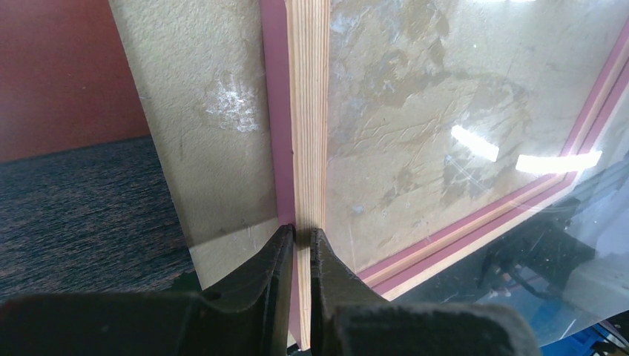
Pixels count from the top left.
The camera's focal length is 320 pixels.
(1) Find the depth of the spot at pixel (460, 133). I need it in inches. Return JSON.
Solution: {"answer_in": 8.2}
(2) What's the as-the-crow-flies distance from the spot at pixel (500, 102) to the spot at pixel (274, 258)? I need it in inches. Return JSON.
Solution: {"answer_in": 7.7}
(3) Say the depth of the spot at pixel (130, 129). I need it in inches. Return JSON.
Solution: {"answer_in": 3.9}
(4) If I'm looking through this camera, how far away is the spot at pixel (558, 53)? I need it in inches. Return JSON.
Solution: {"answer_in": 8.8}
